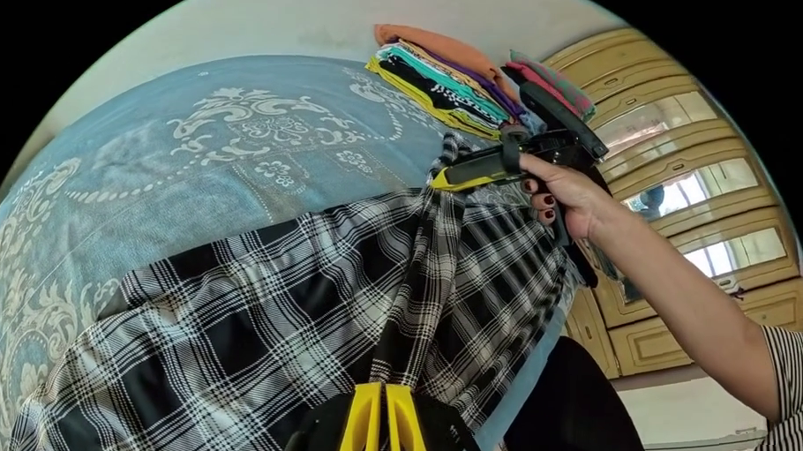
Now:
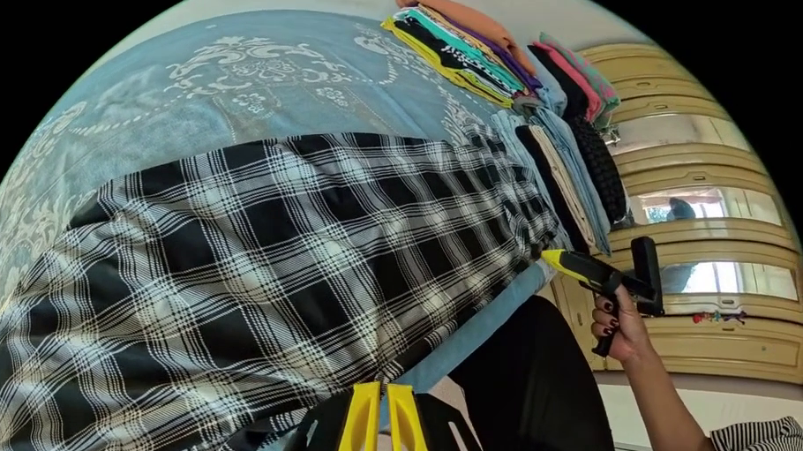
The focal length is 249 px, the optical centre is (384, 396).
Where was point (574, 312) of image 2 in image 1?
[581, 327]
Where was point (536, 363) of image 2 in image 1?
[567, 403]
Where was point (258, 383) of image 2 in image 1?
out of view
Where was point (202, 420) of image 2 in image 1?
out of view
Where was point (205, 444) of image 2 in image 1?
out of view
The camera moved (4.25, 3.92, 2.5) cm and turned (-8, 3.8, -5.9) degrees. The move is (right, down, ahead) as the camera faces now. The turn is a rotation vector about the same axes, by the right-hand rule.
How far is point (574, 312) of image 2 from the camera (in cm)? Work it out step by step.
Same point in image 1: (581, 327)
Lens distortion: too large to triangulate
Depth: about 109.8 cm
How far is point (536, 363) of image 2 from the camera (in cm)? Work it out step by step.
Same point in image 1: (567, 403)
Lens distortion: too large to triangulate
Depth: about 31.2 cm
